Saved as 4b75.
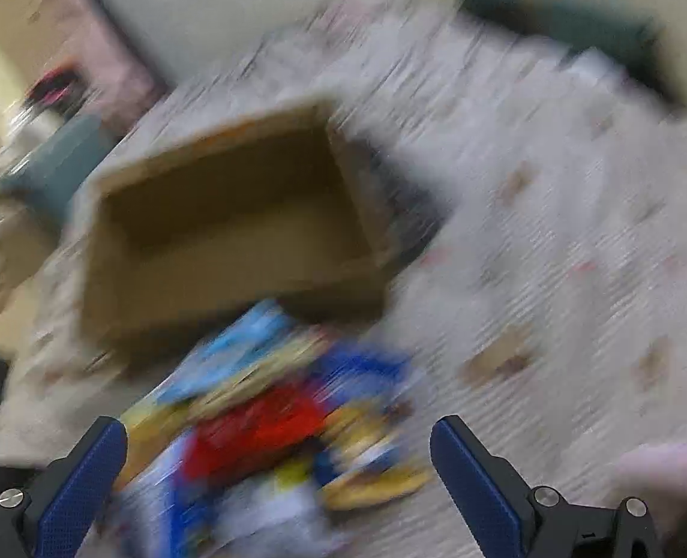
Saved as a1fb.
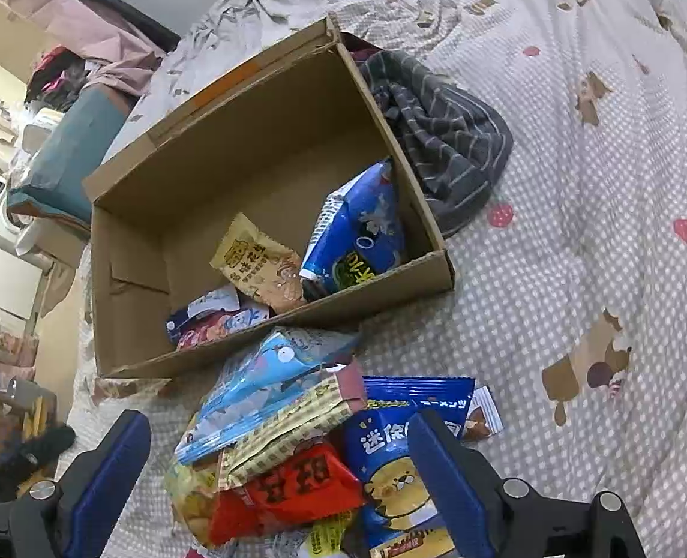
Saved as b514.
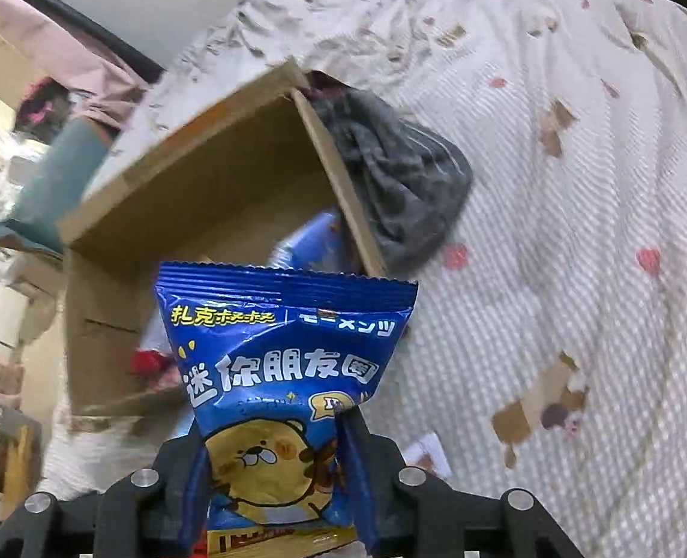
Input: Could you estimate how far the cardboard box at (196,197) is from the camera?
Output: around 32.6 centimeters
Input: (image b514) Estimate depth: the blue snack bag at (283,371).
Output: around 9.5 centimeters
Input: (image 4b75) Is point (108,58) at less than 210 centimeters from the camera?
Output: yes
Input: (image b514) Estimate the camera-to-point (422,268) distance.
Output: around 28.0 centimeters
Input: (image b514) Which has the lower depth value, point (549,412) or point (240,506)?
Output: point (240,506)
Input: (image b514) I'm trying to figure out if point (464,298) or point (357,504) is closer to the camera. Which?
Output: point (357,504)
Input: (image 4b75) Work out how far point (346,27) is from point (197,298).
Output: around 123.7 centimeters
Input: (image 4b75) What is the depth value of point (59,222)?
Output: around 54.0 centimeters
